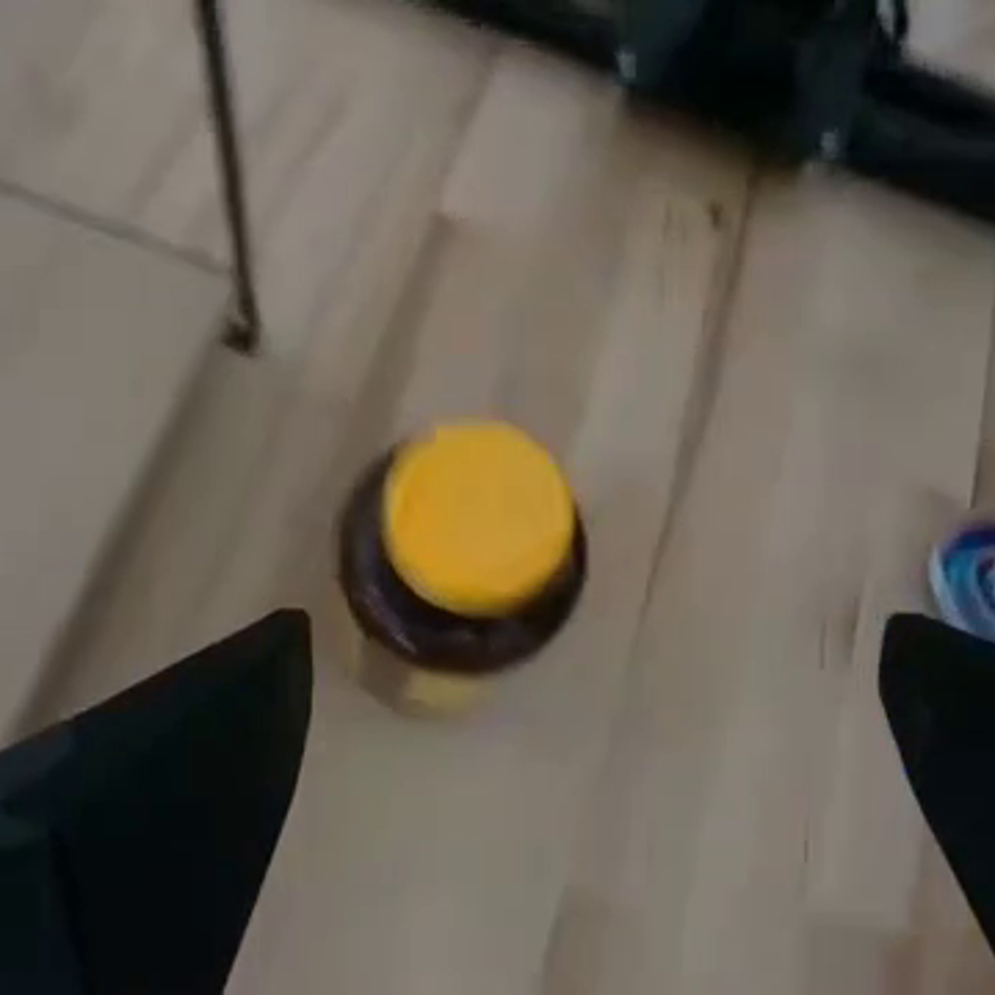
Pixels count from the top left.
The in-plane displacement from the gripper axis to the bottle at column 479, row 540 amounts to 0.9 inches left and 1.1 inches down.
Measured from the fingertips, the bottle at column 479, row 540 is 4.4 inches away.
